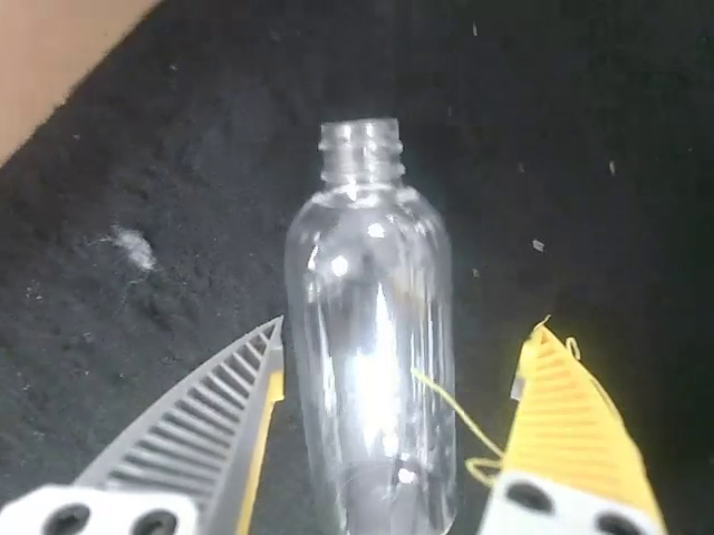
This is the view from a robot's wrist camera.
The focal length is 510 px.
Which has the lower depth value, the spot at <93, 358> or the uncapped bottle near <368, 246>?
The uncapped bottle near <368, 246>
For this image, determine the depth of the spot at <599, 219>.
14.0 cm
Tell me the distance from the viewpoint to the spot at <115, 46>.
13.6 cm
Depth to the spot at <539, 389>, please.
10.1 cm
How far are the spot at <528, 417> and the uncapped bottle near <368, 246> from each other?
4.7 cm
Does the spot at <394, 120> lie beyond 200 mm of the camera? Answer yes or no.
No
